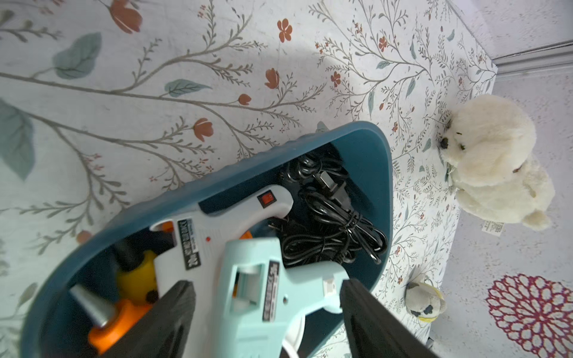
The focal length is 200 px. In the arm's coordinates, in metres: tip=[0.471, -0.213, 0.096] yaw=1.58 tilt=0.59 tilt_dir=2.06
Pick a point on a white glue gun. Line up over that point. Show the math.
White glue gun: pixel (192, 262)
Going straight down, the gripper lands at: (260, 274)
Error right in the image ≈ -0.029 m
Error up in the image ≈ 0.000 m
Image right, in the arm's axes = (cos(yaw), sin(yaw)) = (cos(1.58), sin(1.58)) = (-0.009, 1.000)
Image up, in the arm's axes = (-sin(yaw), cos(yaw)) = (-1.000, -0.009)
Move = error right * image right + error up * image up = -0.029 * (-0.009, 1.000) + 0.000 * (-1.000, -0.009) = (0.000, -0.029) m
New position = tip + move = (0.471, -0.213) + (0.000, -0.029) = (0.471, -0.242) m
Length of the move = sqrt(0.000^2 + (-0.029)^2) = 0.029 m
Already lined up (within 0.02 m)? 0.029 >= 0.02, so no
